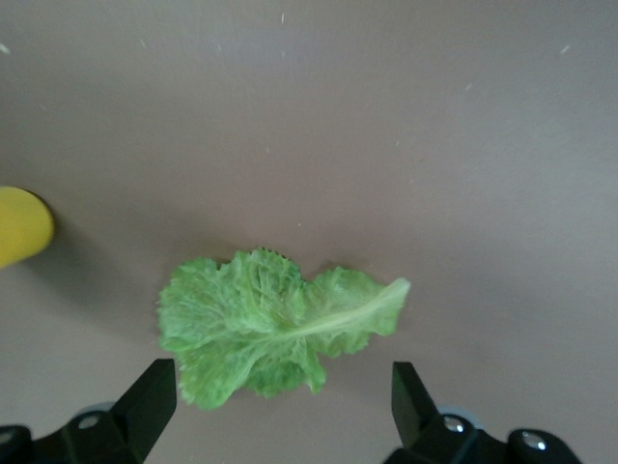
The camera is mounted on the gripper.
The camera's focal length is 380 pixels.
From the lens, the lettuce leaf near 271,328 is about 244 millimeters away.
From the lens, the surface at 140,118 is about 227 millimeters away.
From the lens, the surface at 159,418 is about 135 millimeters away.
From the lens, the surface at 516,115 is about 221 millimeters away.
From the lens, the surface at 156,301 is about 261 millimeters away.
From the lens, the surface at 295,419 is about 287 millimeters away.
